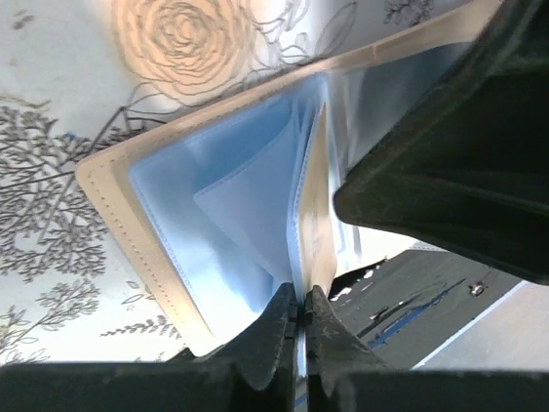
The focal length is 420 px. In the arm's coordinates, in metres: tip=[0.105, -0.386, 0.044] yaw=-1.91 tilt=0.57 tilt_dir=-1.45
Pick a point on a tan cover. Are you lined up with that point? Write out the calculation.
Tan cover: pixel (451, 28)
Going straight down, the gripper lands at: (277, 263)
Error right in the image ≈ 0.082 m
Error up in the image ≈ 0.074 m
Image right, in the arm's axes = (cos(yaw), sin(yaw)) = (cos(-1.91), sin(-1.91)) = (-0.333, -0.943)
Image up, in the arm's axes = (-sin(yaw), cos(yaw)) = (0.943, -0.333)
Move = error right · image right + error up · image up = 0.082 · (-0.333, -0.943) + 0.074 · (0.943, -0.333) = (0.042, -0.102) m
Goal = tip + move = (0.105, -0.386) + (0.042, -0.102) = (0.147, -0.488) m
Length of the move = √(0.042² + (-0.102)²) = 0.110 m
Lined up (within 0.02 m)? 0.110 ≥ 0.02, so no
